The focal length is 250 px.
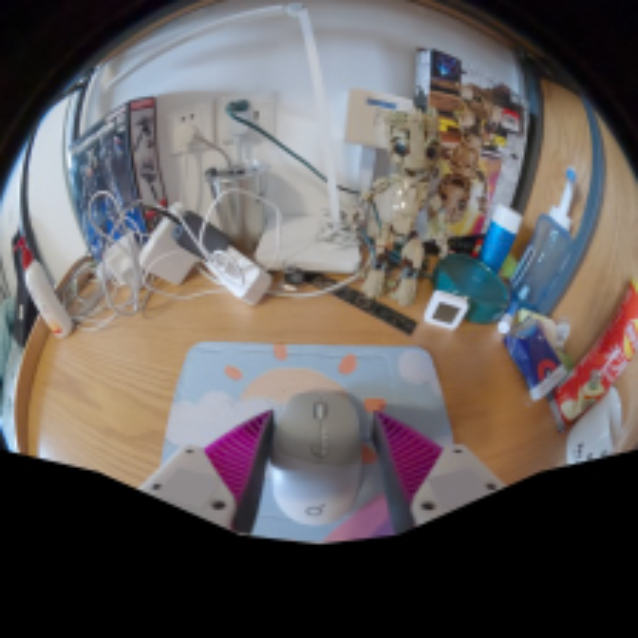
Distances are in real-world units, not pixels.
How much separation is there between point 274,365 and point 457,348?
0.208m

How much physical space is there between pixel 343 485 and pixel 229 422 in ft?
0.375

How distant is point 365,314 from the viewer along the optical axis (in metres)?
0.292

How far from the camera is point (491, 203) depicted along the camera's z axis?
11.67 inches

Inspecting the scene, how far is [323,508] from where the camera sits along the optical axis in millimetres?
127

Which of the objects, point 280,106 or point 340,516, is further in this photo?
point 280,106

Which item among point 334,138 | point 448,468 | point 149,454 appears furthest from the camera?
point 334,138

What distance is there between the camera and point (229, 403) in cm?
20.9

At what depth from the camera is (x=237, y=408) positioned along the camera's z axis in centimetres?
20.6

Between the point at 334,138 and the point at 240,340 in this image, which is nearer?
the point at 240,340

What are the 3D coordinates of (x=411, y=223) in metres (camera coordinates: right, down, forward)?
(0.111, -0.114, 0.272)

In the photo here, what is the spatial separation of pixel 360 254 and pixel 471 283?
0.568 ft

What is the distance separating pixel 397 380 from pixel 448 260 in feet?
0.668

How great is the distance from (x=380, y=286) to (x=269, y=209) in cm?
21.8

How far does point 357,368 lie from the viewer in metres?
0.240

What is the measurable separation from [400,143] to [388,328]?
21.8 centimetres

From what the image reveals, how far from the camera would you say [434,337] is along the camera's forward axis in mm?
272

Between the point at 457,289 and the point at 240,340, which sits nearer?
the point at 240,340

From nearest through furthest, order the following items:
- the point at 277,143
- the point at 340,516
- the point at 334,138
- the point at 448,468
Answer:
1. the point at 448,468
2. the point at 340,516
3. the point at 277,143
4. the point at 334,138

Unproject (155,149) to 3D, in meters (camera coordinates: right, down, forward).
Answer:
(-0.276, -0.283, 0.268)

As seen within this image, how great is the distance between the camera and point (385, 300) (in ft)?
1.010

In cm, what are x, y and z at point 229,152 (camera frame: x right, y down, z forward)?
(-14.2, -26.0, 30.8)

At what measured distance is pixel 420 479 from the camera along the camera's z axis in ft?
0.253
